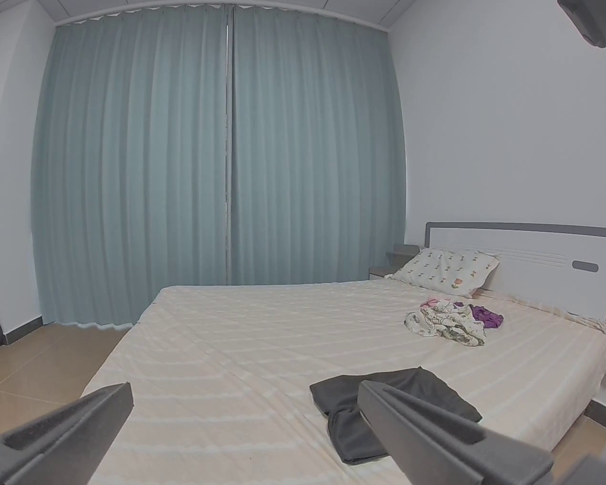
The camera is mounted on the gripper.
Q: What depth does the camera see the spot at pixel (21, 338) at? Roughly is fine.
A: 1.0 meters
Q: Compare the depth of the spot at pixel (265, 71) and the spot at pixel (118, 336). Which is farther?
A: the spot at pixel (265, 71)
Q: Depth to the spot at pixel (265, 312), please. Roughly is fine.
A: 1.1 meters
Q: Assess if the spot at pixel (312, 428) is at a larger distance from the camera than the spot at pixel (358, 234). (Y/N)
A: N
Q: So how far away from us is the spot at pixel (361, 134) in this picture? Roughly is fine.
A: 2.2 meters
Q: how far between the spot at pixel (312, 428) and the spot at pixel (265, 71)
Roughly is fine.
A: 2.4 meters
